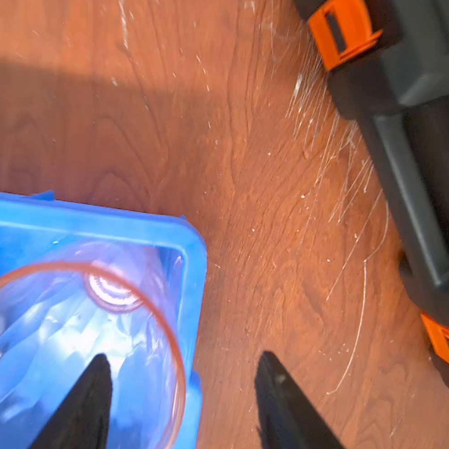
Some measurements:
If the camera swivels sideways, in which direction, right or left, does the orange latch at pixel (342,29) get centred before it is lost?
Right

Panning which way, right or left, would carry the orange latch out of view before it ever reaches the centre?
Left

